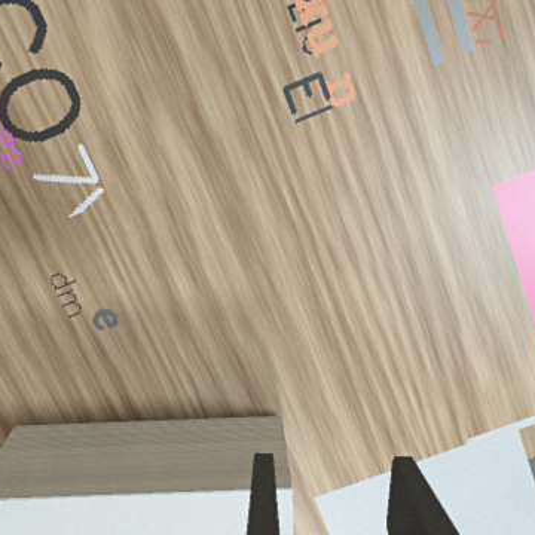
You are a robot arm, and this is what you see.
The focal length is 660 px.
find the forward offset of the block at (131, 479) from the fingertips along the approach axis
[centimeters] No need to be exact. 9 centimeters along the approach axis.
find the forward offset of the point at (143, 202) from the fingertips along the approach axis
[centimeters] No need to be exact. 13 centimeters along the approach axis.
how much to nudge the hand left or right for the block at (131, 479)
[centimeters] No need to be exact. For the block at (131, 479): 5 centimeters to the left.
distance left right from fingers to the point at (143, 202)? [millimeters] 53 millimeters to the left to line up with the point at (143, 202).
